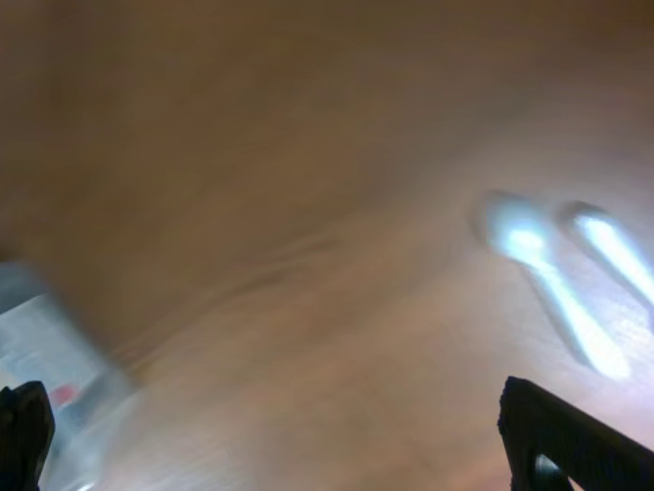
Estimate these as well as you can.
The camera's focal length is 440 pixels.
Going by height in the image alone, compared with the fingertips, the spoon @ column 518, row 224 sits higher.
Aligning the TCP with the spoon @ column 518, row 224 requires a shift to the right.
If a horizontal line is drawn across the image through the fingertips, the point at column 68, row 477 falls below it.
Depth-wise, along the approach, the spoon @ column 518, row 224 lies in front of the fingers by 21 centimeters.
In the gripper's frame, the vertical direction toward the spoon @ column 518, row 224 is down.
